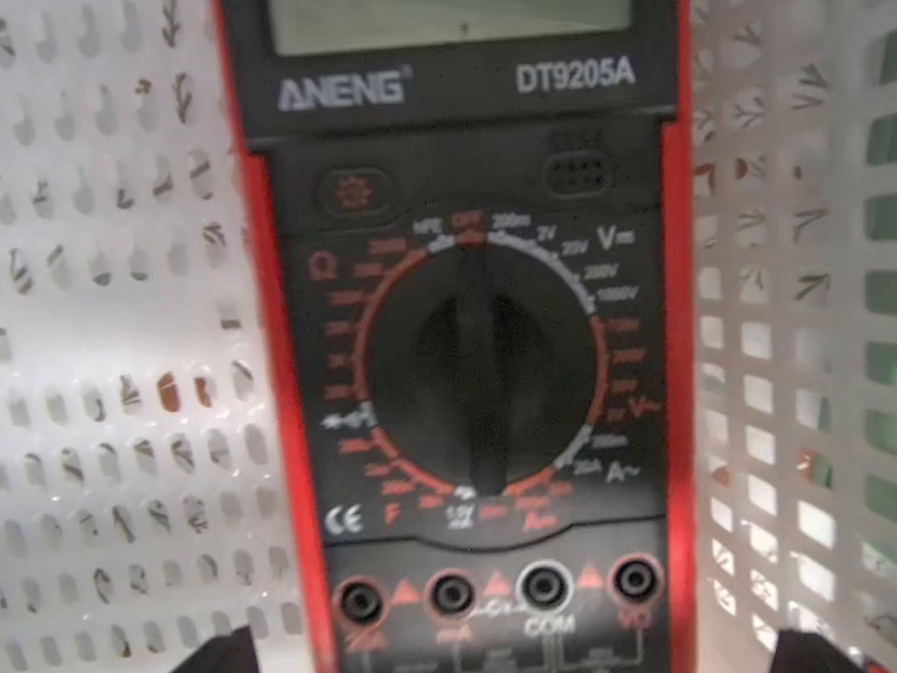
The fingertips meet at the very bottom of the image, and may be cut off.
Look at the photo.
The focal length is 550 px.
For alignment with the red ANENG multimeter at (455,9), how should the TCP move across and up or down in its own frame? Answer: The alignment correction needed for the red ANENG multimeter at (455,9) in the gripper's own frame is 0.9 centimetres left and 9.4 centimetres up.
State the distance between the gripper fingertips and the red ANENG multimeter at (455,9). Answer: The red ANENG multimeter at (455,9) is 10.5 centimetres away.
